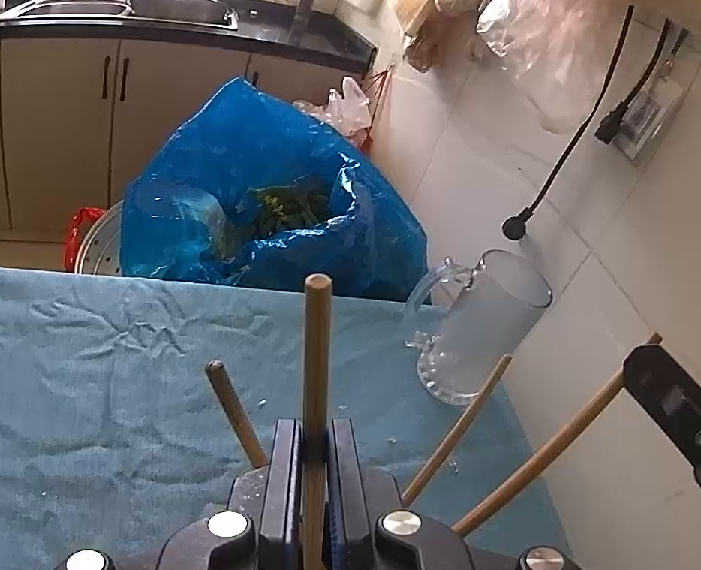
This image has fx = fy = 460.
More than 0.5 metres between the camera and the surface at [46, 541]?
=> nope
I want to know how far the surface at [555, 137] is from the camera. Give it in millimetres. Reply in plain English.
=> Along the camera's viewing axis, the surface at [555, 137] is 599 millimetres out.
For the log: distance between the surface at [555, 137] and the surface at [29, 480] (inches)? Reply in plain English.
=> The Euclidean distance from the surface at [555, 137] to the surface at [29, 480] measures 28.6 inches.
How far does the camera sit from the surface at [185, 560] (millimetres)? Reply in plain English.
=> The estimated depth of the surface at [185, 560] from the camera is 63 millimetres.
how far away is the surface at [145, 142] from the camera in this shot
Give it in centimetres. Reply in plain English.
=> The range from the camera to the surface at [145, 142] is 122.0 centimetres.
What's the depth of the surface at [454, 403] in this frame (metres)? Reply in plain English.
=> The distance from the camera to the surface at [454, 403] is 0.467 metres.
